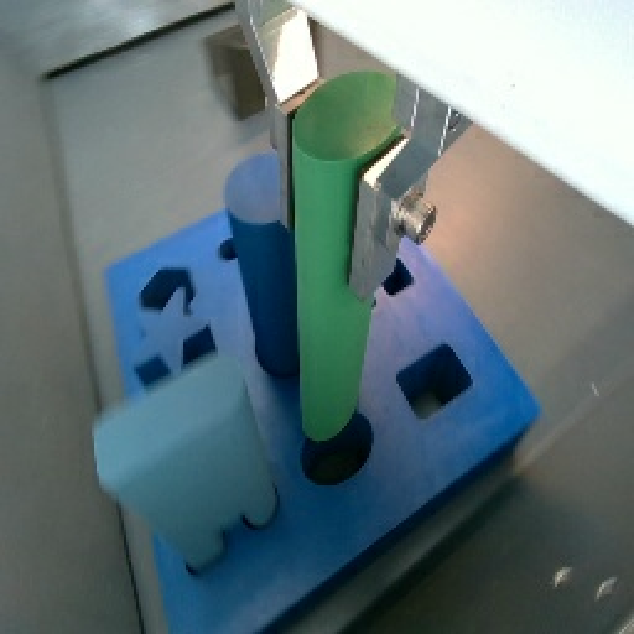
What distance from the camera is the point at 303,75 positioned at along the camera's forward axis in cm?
12.9

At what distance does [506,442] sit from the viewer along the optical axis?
0.757 ft

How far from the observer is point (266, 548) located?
0.683 ft

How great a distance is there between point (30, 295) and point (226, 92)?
0.30 m

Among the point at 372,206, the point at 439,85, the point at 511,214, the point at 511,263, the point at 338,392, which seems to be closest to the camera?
the point at 439,85

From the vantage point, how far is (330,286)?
0.481ft

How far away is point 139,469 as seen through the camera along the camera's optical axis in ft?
0.42

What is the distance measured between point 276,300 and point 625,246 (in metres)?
0.35

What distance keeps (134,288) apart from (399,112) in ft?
0.83

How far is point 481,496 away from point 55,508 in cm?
27.5

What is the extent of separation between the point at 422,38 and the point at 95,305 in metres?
0.36

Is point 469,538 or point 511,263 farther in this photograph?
point 511,263

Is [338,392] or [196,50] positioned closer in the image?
[338,392]

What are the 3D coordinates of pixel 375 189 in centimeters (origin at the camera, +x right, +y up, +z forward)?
(1.8, 2.7, 10.5)

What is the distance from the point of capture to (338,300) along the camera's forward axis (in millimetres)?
152

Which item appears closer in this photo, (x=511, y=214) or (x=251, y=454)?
(x=251, y=454)

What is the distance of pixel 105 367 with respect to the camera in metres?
0.32

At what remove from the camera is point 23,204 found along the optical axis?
370 mm

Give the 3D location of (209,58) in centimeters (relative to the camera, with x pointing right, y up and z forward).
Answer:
(-13.2, 25.9, 50.7)

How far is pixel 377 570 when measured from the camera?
24.3 cm

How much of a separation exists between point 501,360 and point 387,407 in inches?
3.15

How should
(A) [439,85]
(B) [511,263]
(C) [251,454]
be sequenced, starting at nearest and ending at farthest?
(A) [439,85]
(C) [251,454]
(B) [511,263]

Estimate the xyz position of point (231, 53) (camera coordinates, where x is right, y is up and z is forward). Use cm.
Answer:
(-8.7, 22.3, 42.9)
